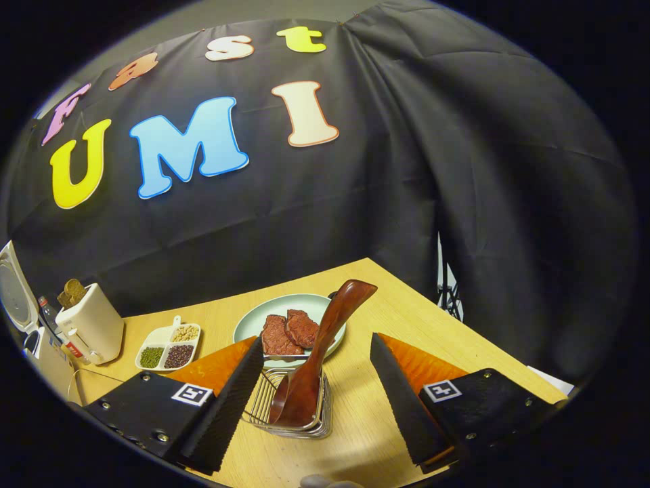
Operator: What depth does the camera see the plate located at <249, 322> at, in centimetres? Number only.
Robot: 36.5
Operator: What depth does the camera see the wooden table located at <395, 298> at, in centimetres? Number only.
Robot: 39.0
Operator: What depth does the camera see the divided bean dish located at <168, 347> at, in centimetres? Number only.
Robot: 29.3
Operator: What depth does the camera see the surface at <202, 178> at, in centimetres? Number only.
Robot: 50.4
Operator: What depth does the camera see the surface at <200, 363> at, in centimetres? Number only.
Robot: 8.9
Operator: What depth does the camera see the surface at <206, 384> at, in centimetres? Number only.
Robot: 6.9
